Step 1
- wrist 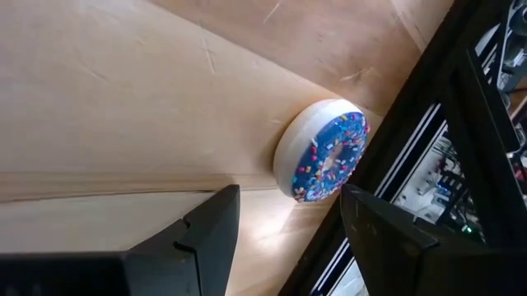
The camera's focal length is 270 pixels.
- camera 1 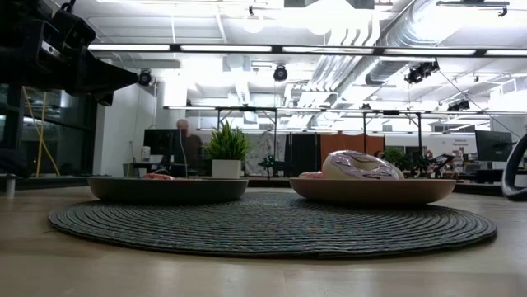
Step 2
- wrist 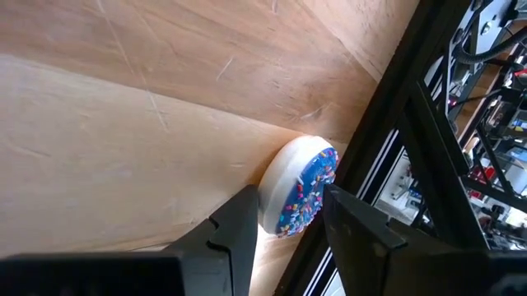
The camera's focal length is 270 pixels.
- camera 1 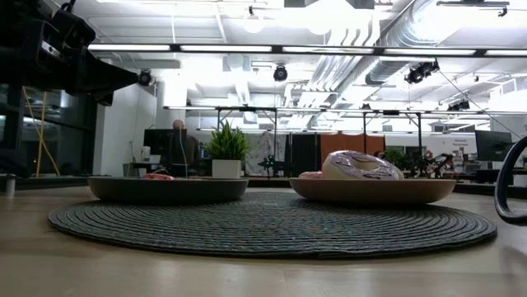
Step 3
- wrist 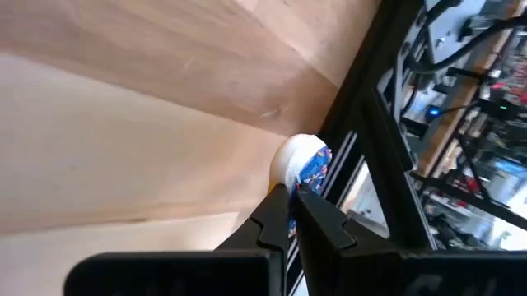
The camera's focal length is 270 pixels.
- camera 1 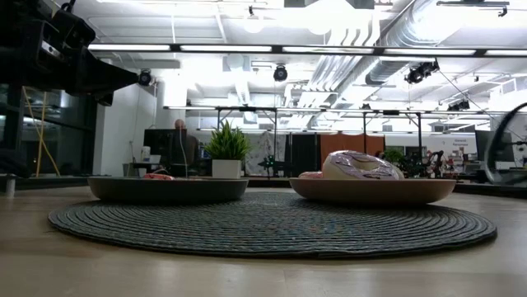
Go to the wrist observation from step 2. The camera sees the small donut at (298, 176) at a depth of 10.9 cm.
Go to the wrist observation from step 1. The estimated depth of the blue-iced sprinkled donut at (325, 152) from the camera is 11.7 cm.
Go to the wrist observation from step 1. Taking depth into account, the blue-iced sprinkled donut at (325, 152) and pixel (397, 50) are 8.1 cm apart.
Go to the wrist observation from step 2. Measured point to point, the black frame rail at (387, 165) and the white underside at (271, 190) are 11.1 cm apart.
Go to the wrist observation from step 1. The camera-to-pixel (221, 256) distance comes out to 7.9 cm.
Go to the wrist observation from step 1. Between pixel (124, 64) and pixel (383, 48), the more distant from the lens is pixel (383, 48).
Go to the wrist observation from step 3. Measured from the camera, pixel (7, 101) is 7.8 cm away.
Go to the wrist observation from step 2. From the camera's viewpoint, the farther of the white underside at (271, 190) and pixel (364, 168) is pixel (364, 168).
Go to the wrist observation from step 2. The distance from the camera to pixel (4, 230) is 6.0 cm.
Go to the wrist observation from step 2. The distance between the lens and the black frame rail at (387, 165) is 18.4 cm.
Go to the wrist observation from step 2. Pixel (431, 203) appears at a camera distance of 15.8 cm.
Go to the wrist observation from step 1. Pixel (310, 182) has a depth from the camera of 12.1 cm.
